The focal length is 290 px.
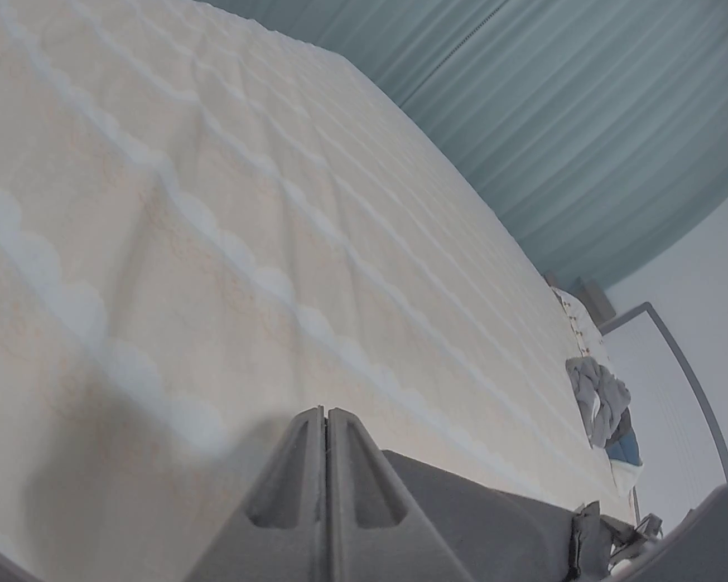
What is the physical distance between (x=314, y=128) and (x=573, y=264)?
1887 mm

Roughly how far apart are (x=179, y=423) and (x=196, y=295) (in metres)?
0.052

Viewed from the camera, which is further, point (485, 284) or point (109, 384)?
point (485, 284)

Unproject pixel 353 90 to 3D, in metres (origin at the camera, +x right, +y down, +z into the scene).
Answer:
(-0.014, -0.484, 0.607)

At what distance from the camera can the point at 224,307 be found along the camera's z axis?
11.7 cm

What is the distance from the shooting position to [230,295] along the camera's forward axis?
4.81 inches

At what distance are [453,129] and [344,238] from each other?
4.588 ft

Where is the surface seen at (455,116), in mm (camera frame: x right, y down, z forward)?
(471, -839, 1257)

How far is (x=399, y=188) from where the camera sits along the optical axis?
1.253 feet

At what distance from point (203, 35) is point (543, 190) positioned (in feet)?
5.359

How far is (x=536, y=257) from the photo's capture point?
63.90 inches

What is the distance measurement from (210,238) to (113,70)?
0.522ft

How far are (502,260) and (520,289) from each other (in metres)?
0.081

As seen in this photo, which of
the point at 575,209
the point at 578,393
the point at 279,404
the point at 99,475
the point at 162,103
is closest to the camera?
the point at 99,475

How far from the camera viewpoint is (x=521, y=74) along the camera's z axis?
1068mm

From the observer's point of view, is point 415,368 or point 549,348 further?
point 549,348

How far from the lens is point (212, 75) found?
203mm

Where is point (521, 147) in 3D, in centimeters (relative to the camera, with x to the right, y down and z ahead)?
(81.0, -69.6, 127.4)

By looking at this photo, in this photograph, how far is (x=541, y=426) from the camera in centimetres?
34.0

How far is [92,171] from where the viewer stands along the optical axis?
0.090 m

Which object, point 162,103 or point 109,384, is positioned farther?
point 162,103

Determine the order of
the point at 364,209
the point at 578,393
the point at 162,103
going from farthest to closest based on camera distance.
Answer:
1. the point at 578,393
2. the point at 364,209
3. the point at 162,103

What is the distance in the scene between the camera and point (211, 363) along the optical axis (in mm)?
102
